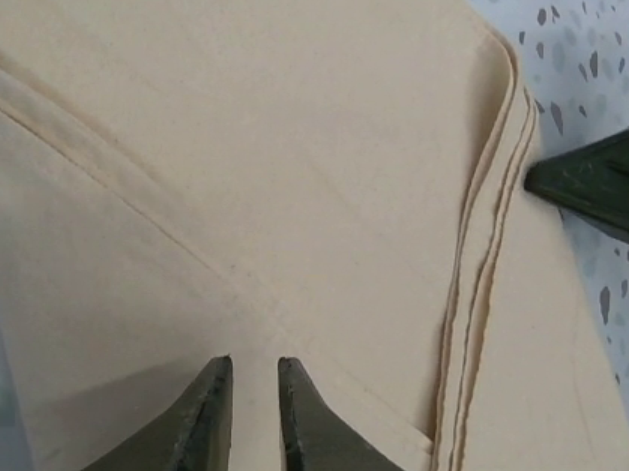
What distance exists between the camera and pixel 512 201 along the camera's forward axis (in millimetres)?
300

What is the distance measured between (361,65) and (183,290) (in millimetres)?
127

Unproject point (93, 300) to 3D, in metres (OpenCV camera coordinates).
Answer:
(-0.062, 0.018, 0.160)

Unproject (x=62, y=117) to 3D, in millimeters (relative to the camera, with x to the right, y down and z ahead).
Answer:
(-68, -32, 155)

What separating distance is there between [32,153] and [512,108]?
0.24 m

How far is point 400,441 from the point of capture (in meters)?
0.23

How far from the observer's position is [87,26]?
0.17 metres

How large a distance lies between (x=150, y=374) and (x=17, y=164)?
69mm

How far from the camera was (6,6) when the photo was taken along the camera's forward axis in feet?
0.50

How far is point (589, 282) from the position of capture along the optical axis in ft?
1.21

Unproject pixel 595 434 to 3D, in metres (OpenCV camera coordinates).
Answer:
(0.159, 0.113, 0.331)

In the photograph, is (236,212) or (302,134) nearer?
(236,212)

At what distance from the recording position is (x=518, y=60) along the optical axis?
31.5 cm

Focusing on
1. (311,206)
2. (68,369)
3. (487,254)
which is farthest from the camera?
(487,254)

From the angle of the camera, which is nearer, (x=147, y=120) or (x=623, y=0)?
(x=147, y=120)

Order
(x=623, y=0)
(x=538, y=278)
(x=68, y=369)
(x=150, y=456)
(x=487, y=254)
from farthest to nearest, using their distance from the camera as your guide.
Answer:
(x=623, y=0)
(x=538, y=278)
(x=487, y=254)
(x=68, y=369)
(x=150, y=456)

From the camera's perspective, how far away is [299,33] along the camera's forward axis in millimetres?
228

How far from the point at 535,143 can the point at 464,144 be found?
0.199 ft

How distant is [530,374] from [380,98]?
15.9 cm

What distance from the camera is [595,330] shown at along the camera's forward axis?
1.143 feet

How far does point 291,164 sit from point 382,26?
8.5 centimetres

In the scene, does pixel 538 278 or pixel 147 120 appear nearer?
pixel 147 120

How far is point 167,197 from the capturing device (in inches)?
6.98
